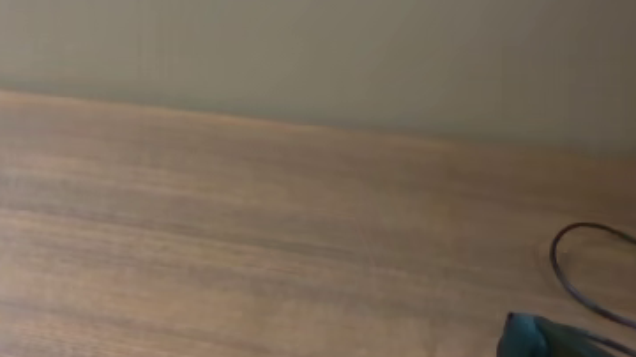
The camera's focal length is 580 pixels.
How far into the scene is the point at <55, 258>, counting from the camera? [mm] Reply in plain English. About 389 millimeters.
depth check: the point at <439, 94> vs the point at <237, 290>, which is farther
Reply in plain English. The point at <439, 94>, by depth.
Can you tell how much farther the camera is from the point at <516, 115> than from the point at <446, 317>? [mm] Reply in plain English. I'd say 245 millimeters.
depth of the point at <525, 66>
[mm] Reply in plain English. Somewhere near 612 millimeters.
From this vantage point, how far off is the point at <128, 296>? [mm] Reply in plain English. Close to 369 millimeters.
